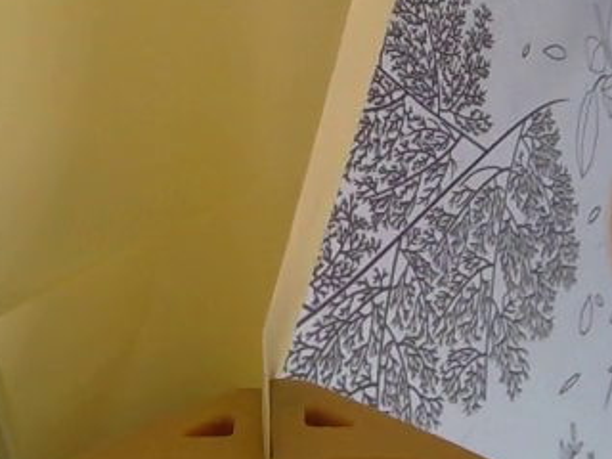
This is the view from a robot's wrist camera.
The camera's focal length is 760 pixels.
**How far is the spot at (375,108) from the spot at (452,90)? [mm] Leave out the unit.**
21

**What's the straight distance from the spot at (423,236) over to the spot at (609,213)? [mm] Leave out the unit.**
66

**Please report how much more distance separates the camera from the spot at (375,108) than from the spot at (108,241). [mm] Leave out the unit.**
35

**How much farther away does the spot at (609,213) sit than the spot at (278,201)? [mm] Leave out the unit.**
72

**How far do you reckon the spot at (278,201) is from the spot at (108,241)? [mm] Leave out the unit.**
26

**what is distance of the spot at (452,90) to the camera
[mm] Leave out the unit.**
138

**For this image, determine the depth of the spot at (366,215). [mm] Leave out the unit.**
123

